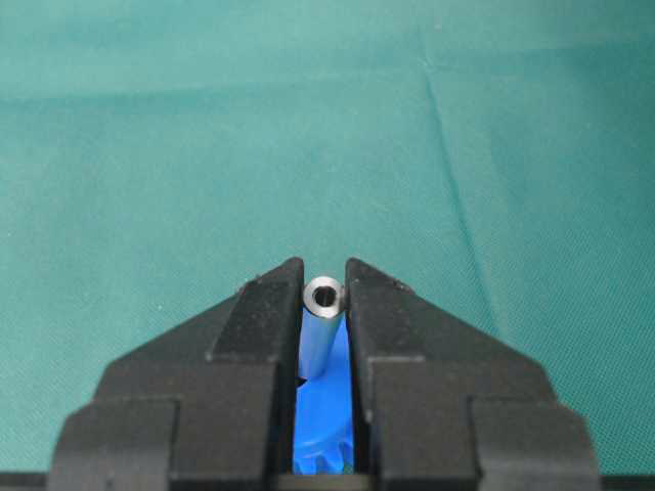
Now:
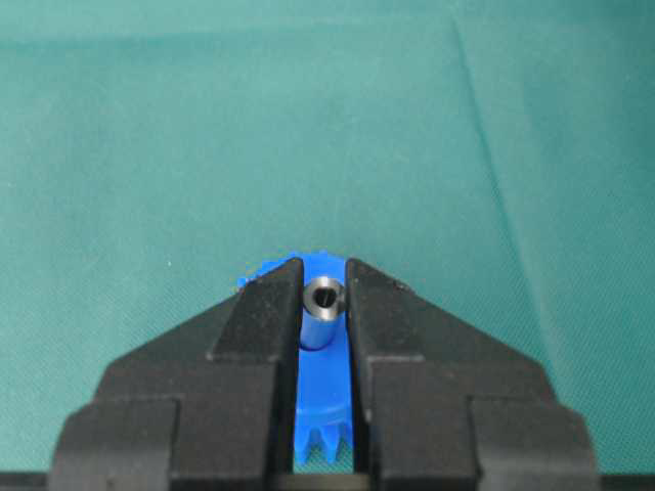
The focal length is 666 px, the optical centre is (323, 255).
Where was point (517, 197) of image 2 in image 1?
[485, 241]
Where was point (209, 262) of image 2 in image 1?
[197, 305]
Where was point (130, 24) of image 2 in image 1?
[124, 81]
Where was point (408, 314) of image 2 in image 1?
on the gripper
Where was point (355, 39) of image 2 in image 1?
[334, 93]
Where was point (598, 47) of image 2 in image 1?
[560, 98]
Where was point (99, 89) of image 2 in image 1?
[95, 143]
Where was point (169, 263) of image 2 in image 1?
[159, 307]
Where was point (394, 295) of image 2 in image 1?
on the gripper
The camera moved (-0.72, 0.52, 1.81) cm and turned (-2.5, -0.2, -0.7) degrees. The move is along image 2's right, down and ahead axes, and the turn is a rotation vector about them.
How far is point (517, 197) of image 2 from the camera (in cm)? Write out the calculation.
Match in image 1: (485, 241)
Lens distortion: small
With the camera's turn undone = (485, 241) rotated by (2.5, 0.2, 0.7) degrees = (488, 214)
Parallax in x = 488 − 517 = -29 px
Pixels from centre = 488 − 323 = 165 px
Depth = (focal length × move right − pixels from centre × move ahead) ÷ parallax = (666 × (-0.72) − 165 × 1.81) ÷ (-29) = (-479.52 − 298.65) ÷ (-29) = -778.17 ÷ (-29) = 26.8 cm
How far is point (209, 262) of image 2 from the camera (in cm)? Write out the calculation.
Match in image 1: (197, 305)
Lens distortion: small
With the camera's turn undone = (197, 305) rotated by (2.5, 0.2, 0.7) degrees = (199, 274)
Parallax in y = 274 − 262 = 12 px
Pixels from centre = 274 − 255 = 19 px
Depth = (focal length × move down − pixels from centre × move ahead) ÷ parallax = (666 × 0.52 − 19 × 1.81) ÷ 12 = (346.32 − 34.39) ÷ 12 = 311.93 ÷ 12 = 26.0 cm
